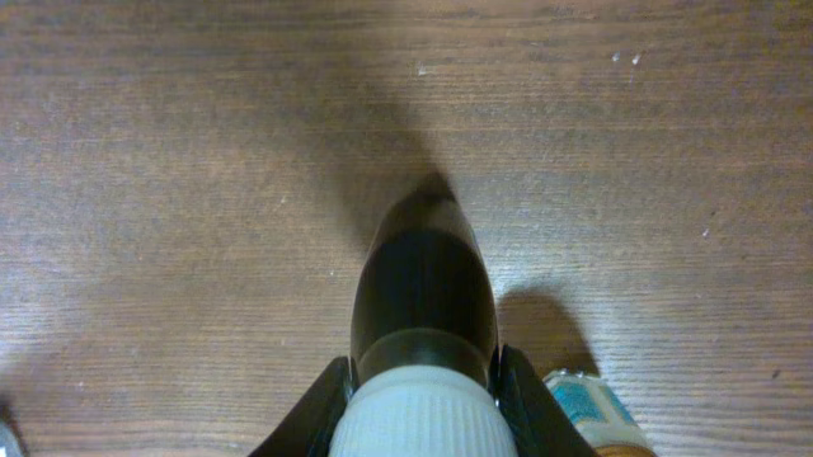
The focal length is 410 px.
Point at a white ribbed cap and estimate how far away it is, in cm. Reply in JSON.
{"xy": [422, 413], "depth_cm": 6.5}
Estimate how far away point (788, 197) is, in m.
0.16
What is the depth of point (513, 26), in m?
0.14
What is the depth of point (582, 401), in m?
0.16
